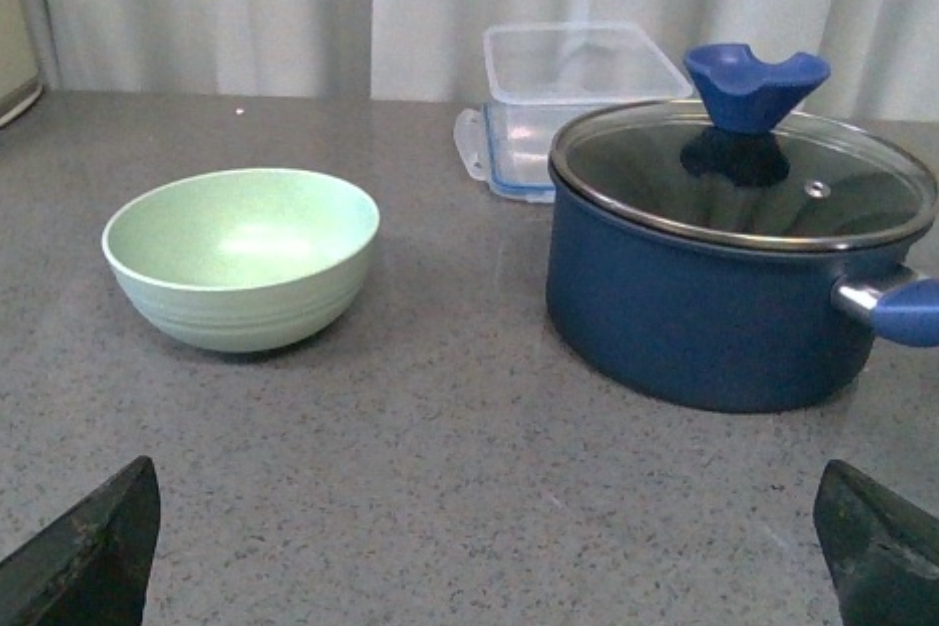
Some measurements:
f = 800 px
Under 6 in from my fingertips to the green bowl @ column 241, row 257? Yes or no? No
